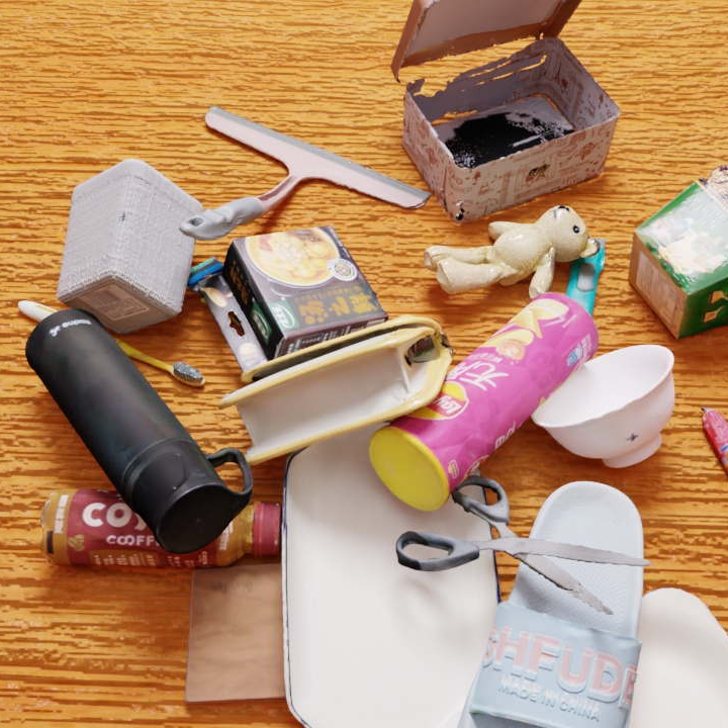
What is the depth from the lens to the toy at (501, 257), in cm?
82.8
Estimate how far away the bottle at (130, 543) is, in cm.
69.9
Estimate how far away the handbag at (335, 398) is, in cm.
73.1
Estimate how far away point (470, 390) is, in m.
0.685
